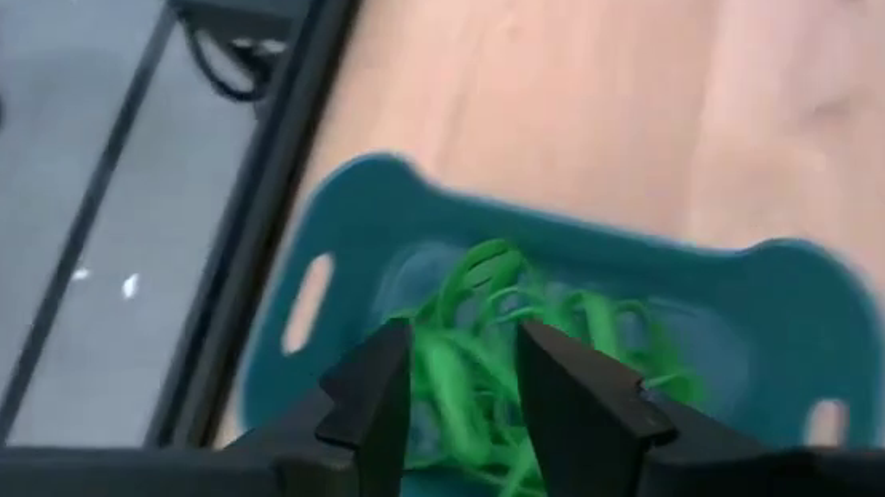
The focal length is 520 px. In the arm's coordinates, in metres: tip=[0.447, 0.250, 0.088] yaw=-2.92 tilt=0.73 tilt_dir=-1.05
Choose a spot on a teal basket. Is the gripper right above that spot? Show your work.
Teal basket: pixel (764, 309)
Spot straight below the gripper: (499, 377)
Gap right in the image ≈ 0.077 m
Gap up in the image ≈ 0.016 m
Image right, in the arm's axes = (cos(yaw), sin(yaw)) = (cos(-2.92), sin(-2.92)) = (-0.976, -0.220)
Image up, in the arm's axes = (-sin(yaw), cos(yaw)) = (0.220, -0.976)
Move = gap right · image right + gap up · image up = 0.077 · (-0.976, -0.220) + 0.016 · (0.220, -0.976) = (-0.072, -0.033) m
Goal = tip + move = (0.447, 0.250) + (-0.072, -0.033) = (0.375, 0.217) m
Distance to move = √((-0.072)² + (-0.033)²) = 0.079 m
Lined up (within 0.02 m)? 0.079 ≥ 0.02, so no
